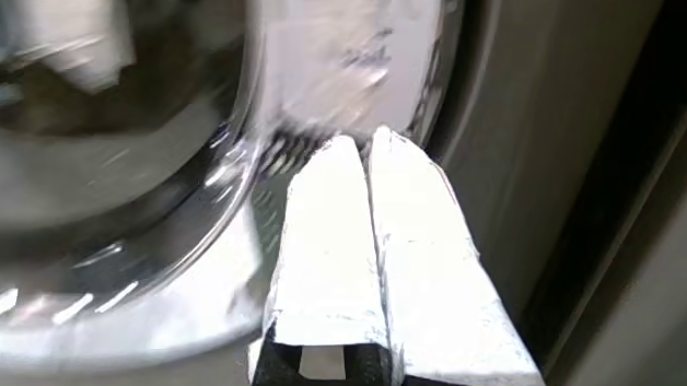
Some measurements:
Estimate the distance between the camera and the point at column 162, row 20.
22.0cm

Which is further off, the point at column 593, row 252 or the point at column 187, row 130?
the point at column 593, row 252

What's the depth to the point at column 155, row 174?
27.1cm

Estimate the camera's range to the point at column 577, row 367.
36.0cm

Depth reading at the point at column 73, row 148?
27.4cm

